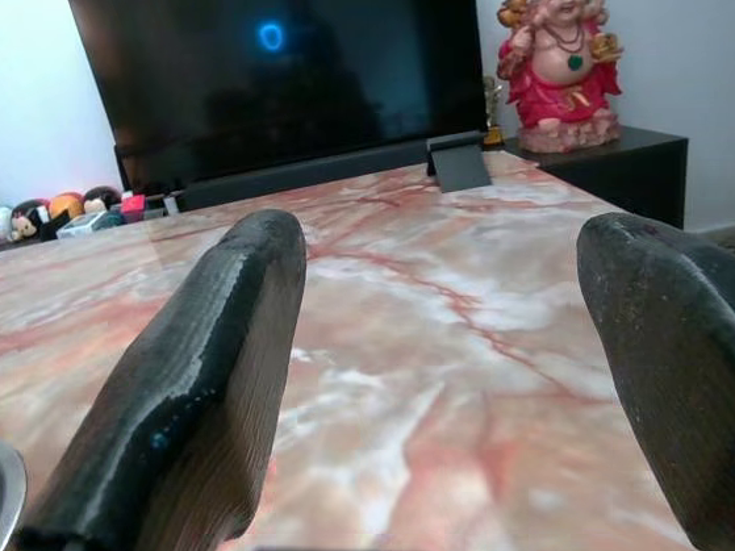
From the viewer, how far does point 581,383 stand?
28.7 cm

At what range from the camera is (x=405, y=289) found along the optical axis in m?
0.43

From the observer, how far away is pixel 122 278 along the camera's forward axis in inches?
23.60

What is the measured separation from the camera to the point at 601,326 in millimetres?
93

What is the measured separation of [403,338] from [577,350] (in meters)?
0.11

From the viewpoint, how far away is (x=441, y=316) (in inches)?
14.94

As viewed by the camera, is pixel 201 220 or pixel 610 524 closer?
pixel 610 524

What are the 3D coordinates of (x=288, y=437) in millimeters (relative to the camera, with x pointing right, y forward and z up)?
(-43, 288, -87)

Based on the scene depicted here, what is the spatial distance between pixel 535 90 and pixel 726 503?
1.50m

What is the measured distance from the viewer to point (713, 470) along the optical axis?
2.57 inches

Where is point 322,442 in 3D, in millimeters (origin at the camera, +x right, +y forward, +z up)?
(-24, 279, -87)

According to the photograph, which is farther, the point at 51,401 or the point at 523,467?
the point at 51,401

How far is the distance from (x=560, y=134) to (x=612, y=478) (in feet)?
4.32

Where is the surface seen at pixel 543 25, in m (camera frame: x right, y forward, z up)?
(0.463, 1.363, 0.659)

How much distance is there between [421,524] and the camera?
223 millimetres

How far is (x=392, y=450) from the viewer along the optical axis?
265 millimetres

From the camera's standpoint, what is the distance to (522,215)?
0.54m

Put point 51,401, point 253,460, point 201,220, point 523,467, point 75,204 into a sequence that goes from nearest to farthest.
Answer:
1. point 253,460
2. point 523,467
3. point 51,401
4. point 201,220
5. point 75,204

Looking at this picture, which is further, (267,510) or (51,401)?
(51,401)

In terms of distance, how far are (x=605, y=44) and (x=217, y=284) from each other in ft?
5.08

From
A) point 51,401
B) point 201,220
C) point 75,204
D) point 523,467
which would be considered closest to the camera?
point 523,467

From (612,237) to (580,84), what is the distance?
1512 millimetres

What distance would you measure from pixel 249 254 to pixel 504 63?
144.0 cm
